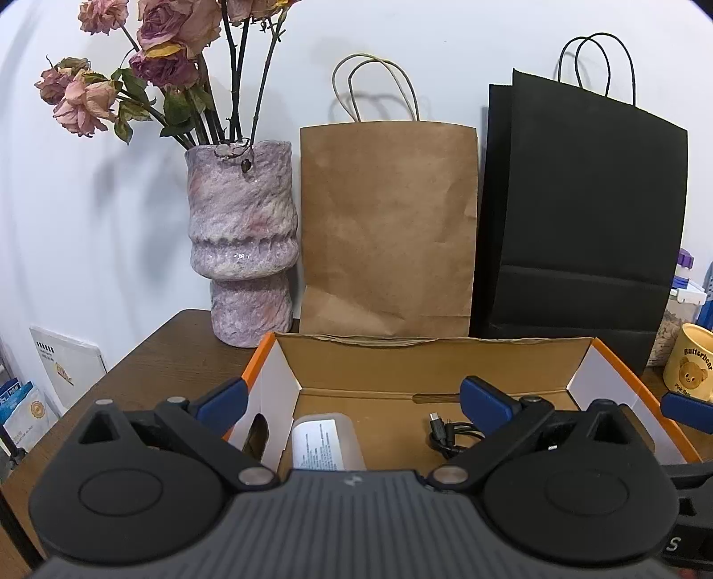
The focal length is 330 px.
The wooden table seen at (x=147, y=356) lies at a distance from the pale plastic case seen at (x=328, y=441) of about three hundred eight millimetres.
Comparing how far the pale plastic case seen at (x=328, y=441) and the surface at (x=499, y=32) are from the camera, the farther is the surface at (x=499, y=32).
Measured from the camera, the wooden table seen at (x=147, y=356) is three hundred sixty-three millimetres away.
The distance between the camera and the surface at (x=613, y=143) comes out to two hundred thirty-eight millimetres.
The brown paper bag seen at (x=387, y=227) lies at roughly three hundred fifty-six millimetres from the camera.
